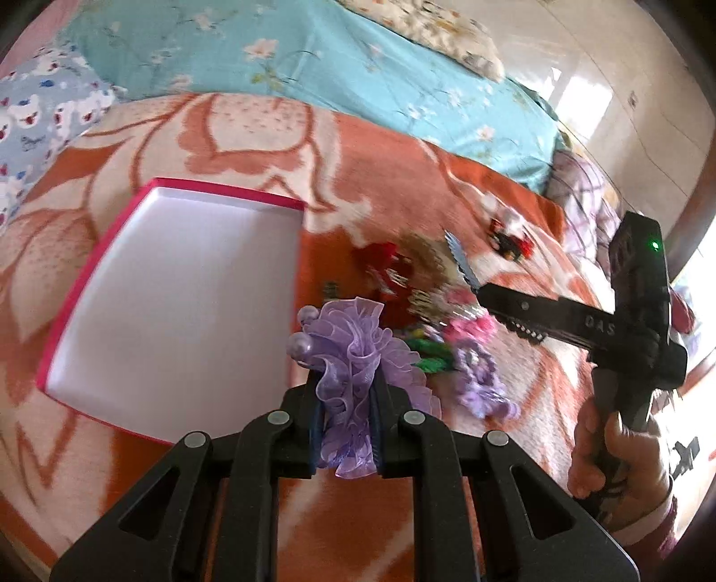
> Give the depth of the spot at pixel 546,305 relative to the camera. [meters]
0.134 meters
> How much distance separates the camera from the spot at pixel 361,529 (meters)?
0.145 meters
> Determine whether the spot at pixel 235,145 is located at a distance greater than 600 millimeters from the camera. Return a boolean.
false
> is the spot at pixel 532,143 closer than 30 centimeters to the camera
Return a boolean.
false
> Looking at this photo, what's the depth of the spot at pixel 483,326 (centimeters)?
25.9 centimeters
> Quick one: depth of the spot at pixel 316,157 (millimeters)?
448 millimeters
